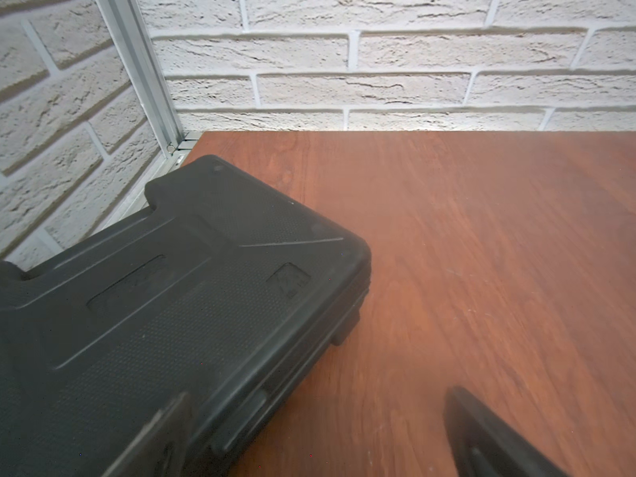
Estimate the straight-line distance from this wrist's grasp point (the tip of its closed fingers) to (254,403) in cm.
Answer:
4.0

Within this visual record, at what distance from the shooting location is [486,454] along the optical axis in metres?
0.074

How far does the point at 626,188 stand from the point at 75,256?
0.545m

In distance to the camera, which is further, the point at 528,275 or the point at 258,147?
the point at 258,147

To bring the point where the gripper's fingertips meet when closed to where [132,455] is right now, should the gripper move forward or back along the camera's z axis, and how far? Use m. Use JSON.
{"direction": "back", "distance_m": 0.030}

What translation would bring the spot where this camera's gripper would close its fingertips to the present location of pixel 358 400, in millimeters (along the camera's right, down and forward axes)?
(25, 43, 72)

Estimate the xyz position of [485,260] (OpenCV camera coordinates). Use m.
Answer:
(0.154, 0.020, 0.244)

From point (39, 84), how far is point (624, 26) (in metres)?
0.700

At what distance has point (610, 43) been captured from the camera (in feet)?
1.227

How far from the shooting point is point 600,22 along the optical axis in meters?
0.364

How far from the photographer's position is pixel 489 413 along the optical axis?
0.078 m

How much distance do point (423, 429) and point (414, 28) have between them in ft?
1.436

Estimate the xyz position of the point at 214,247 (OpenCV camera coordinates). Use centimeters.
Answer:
(-6.7, 0.5, 17.5)

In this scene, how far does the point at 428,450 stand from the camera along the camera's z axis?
14.9 centimetres

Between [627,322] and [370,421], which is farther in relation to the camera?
[627,322]

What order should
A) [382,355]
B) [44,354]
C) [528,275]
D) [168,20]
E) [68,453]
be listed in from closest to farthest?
[68,453]
[44,354]
[382,355]
[528,275]
[168,20]

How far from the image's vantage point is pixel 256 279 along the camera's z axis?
6.12 inches

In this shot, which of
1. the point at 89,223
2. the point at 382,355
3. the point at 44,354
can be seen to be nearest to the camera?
the point at 44,354

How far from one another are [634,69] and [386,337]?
53.2 cm

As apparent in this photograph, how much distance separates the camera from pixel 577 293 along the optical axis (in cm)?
21.9

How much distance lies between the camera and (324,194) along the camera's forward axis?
0.317 meters

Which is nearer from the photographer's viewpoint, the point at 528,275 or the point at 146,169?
the point at 528,275

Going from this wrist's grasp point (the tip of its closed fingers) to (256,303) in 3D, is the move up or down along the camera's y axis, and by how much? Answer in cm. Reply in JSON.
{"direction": "up", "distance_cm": 2.0}

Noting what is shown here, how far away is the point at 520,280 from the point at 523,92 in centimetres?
34.5

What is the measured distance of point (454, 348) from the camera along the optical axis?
0.189 metres

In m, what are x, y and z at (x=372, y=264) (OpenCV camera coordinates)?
(0.050, 0.023, 0.243)

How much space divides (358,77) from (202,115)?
26.0 centimetres
